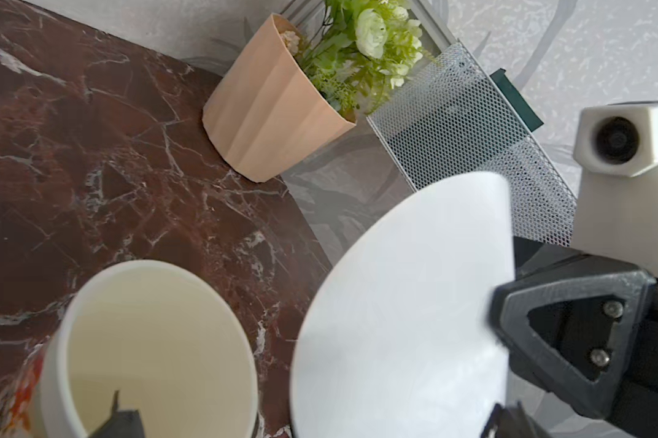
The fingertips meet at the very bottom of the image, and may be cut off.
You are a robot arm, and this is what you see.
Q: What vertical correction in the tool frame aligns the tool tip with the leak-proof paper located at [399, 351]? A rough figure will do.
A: down by 2 centimeters
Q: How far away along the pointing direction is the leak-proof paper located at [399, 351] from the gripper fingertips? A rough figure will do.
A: 4 centimeters
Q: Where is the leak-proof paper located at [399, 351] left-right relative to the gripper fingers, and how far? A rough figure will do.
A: right by 3 centimeters
